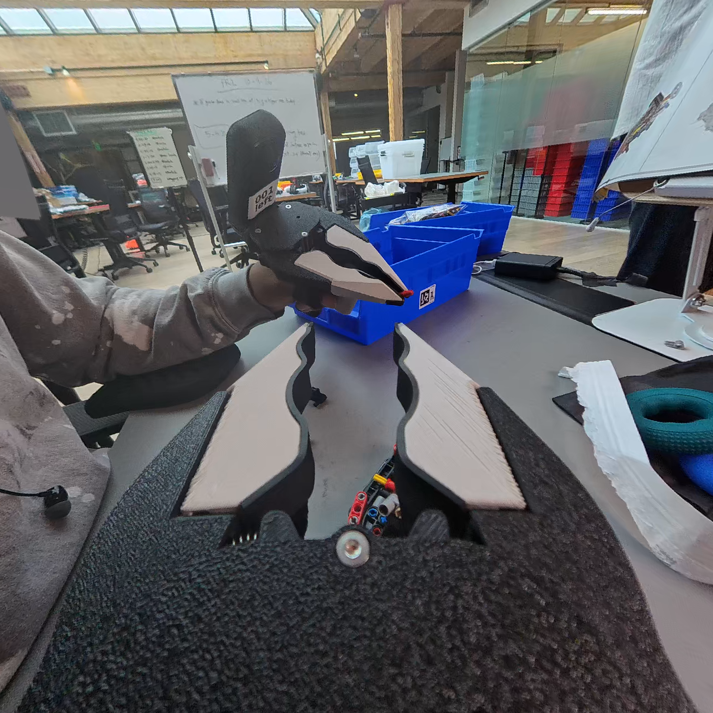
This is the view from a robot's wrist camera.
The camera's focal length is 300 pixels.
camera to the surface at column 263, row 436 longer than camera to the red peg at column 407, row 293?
nope

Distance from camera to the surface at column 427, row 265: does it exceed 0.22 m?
yep

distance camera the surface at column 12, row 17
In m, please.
4.401 m

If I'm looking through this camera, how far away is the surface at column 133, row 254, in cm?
474.9 cm

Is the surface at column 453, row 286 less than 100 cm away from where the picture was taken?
yep

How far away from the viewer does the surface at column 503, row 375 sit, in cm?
33.0 cm

